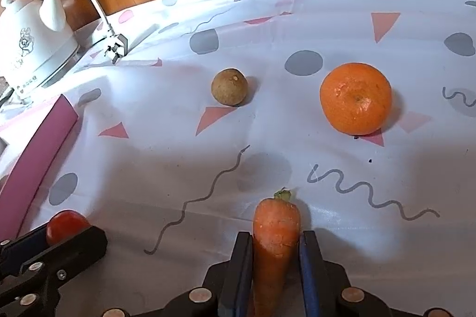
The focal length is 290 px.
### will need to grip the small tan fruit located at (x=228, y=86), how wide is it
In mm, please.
25 mm

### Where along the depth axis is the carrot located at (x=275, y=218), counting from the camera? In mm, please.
117 mm

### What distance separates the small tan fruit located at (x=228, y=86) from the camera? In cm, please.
18.6 cm

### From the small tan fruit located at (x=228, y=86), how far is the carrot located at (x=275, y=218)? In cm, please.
10.7 cm

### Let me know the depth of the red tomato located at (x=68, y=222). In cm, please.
12.4 cm

